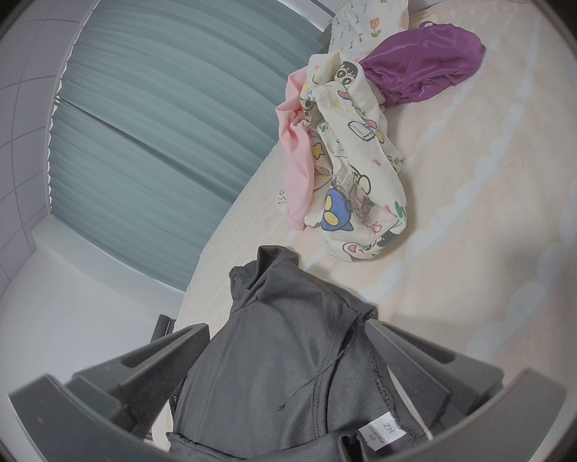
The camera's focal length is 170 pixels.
[request] Give me the range from the camera to point x=441, y=276. [m] Tell me briefly.
[reply] About 0.088 m.
[request] How far does the camera sit from point x=139, y=232, in m? Tell me briefly.
[reply] Looks like 1.636 m.
[request] Checking: how far is point x=305, y=176 from my camera right now, in m? Tell me briefly.
[reply] I'd estimate 0.204 m.
